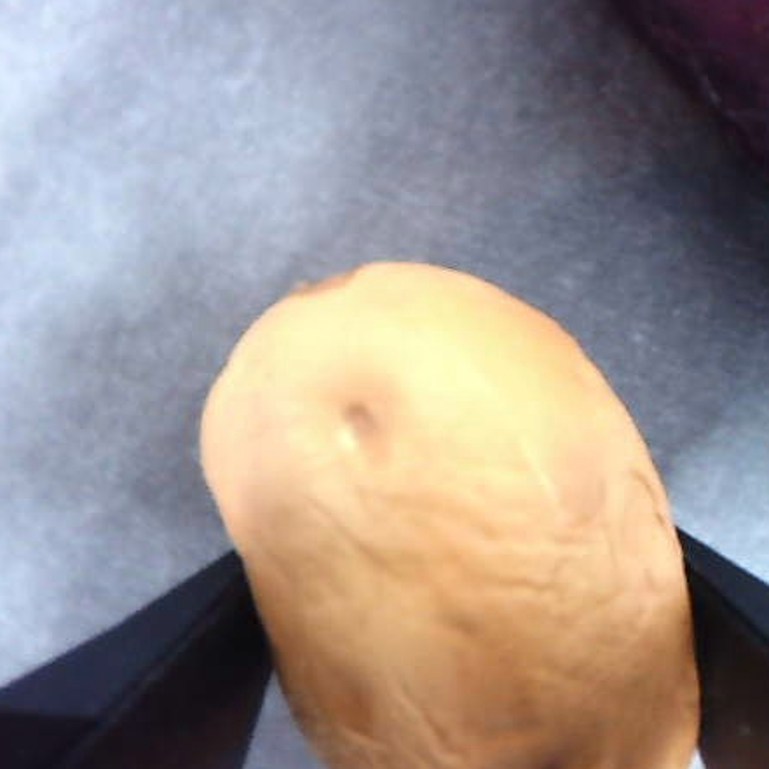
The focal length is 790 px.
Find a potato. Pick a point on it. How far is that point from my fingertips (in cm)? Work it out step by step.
Where the fingertips would meet: at (469, 548), depth ≈ 13.3 cm
Potato: at (459, 543), depth ≈ 8.4 cm
Ahead = object depth − fingertip depth = 8.4 − 13.3 = -4.9 cm
Right of the fingertips ≈ -0.1 cm
Down from the fingertips ≈ -1.0 cm
Straight-line distance = √(ahead² + right² + down²) = √((-4.9)² + (-0.1)² + (-1.0)²) = 5.0 cm
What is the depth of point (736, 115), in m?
0.141
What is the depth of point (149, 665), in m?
0.086
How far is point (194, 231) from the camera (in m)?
0.135
